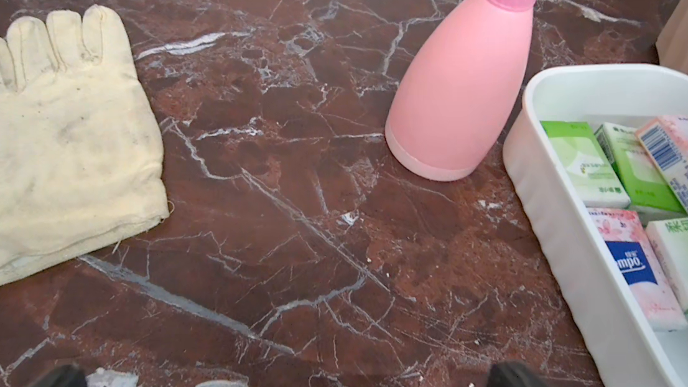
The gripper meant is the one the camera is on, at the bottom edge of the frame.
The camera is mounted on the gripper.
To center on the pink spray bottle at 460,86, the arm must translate right.
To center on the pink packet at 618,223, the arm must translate right.
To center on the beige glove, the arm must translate left.
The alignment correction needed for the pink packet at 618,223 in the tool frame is 22.9 cm right and 8.7 cm down.
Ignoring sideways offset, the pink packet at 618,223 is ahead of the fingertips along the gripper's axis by 17.2 cm.
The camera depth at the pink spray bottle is 27.5 cm.
